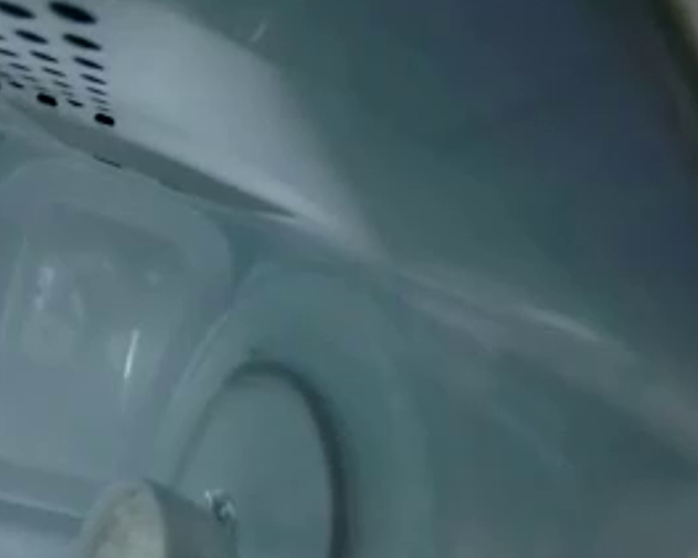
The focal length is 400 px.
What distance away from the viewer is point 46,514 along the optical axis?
8.55 inches

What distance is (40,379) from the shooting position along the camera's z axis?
0.210 metres

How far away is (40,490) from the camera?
0.215 m

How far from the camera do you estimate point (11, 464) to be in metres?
0.202

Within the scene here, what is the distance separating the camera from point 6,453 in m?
0.200

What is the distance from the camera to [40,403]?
21.1cm

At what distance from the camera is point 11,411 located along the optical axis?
0.659 ft

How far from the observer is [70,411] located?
0.728ft

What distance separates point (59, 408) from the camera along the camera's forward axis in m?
0.218
